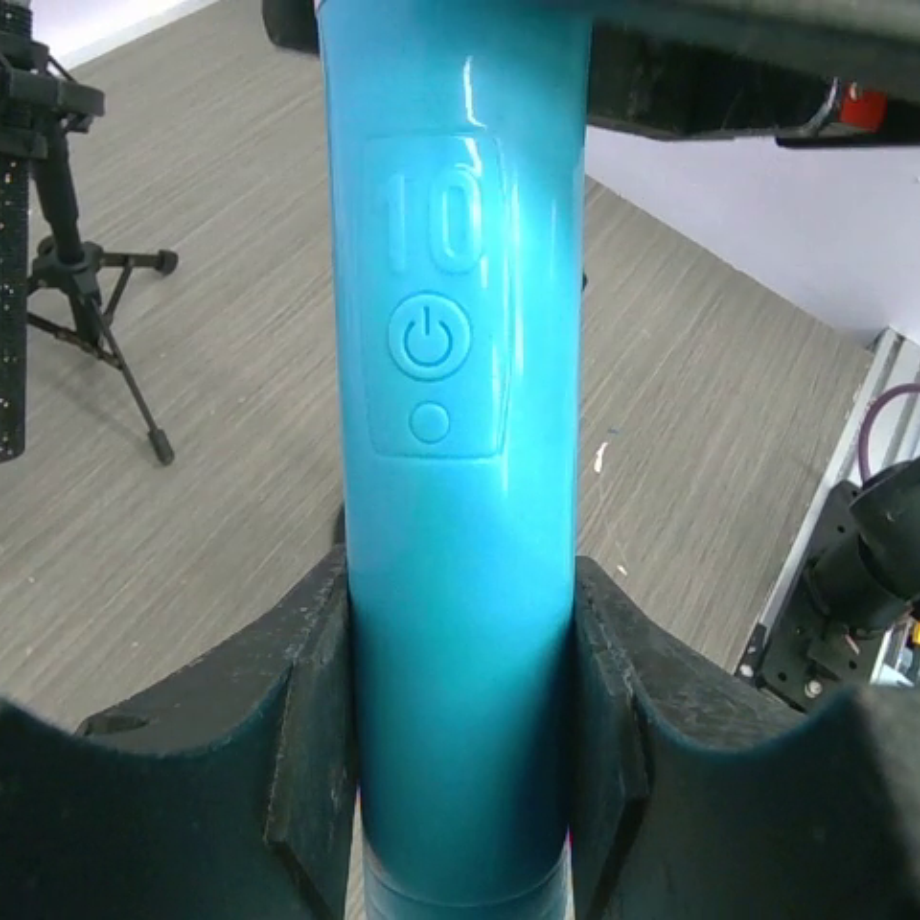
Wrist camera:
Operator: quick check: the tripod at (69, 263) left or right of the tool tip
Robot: Confirmed: left.
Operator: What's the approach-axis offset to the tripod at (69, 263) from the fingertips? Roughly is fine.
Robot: I'd say 31 centimetres.
